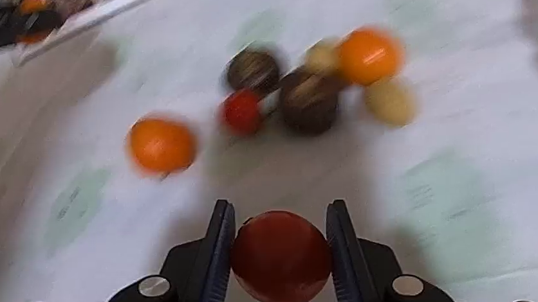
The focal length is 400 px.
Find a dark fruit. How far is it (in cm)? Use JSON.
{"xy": [307, 103], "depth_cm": 20.8}
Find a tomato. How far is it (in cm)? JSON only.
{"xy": [279, 254], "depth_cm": 9.8}
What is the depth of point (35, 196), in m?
0.243
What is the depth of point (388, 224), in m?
0.165
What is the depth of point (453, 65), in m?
0.223
